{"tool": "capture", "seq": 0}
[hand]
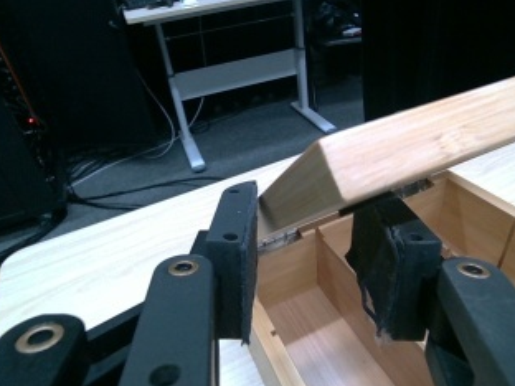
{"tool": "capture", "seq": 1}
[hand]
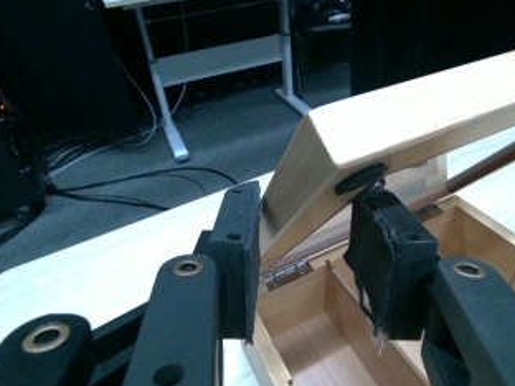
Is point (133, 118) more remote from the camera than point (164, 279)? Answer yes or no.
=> yes
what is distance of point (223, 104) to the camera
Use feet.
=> 7.8 feet
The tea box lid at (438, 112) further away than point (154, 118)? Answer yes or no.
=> no
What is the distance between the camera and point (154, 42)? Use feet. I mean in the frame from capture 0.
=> 6.3 feet
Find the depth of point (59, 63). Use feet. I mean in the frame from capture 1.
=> 5.8 feet
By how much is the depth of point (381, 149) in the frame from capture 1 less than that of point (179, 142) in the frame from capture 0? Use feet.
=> 7.1 feet
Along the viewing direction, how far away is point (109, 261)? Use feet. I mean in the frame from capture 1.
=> 1.4 feet
